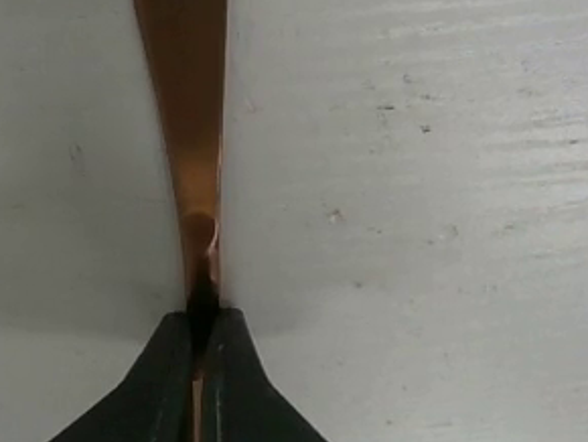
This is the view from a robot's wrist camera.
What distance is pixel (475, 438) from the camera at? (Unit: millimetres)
Roughly 166 millimeters.
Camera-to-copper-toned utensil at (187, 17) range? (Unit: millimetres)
Around 123 millimeters.
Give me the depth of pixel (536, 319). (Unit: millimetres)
I'd say 153 millimeters.
